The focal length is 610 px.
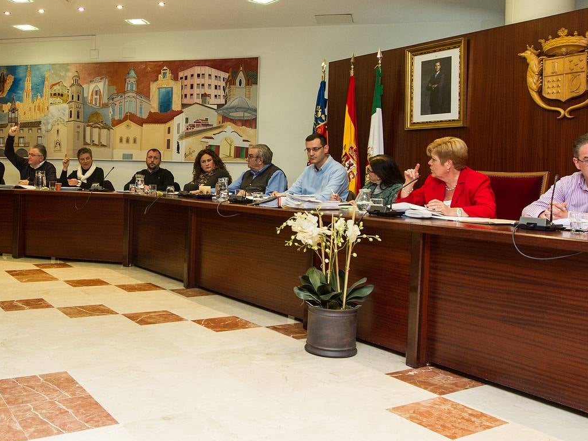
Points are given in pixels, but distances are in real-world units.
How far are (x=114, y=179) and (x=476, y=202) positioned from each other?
19.7ft

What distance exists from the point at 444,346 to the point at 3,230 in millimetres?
4906

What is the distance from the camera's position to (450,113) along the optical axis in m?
5.59

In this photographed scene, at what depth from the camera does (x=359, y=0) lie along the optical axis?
21.6 feet

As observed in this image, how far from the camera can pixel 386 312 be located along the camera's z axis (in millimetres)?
3162

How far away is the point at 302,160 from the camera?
25.9 ft

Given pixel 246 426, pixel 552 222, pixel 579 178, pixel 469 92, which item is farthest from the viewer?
pixel 469 92

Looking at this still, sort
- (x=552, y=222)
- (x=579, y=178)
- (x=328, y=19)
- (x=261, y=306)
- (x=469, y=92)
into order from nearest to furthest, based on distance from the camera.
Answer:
(x=552, y=222), (x=579, y=178), (x=261, y=306), (x=469, y=92), (x=328, y=19)

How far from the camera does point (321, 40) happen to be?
773 centimetres

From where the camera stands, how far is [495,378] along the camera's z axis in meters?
2.69

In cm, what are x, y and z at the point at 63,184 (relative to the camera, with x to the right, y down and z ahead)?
(-273, -43, 697)

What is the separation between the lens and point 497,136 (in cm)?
527

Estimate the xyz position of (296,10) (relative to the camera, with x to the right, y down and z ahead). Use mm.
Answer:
(19, -2395, 7047)

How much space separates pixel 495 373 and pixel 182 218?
305 centimetres

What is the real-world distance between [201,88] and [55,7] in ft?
6.87

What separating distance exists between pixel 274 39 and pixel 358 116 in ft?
6.62

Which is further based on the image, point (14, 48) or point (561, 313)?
point (14, 48)

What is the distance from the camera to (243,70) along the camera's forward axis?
315 inches

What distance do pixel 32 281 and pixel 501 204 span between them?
3641 mm

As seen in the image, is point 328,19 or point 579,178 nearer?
point 579,178

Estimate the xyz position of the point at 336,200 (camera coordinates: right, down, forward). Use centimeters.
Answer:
(30, -15, 453)

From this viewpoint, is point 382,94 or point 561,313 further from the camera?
point 382,94

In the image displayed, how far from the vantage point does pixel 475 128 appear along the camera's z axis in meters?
5.43
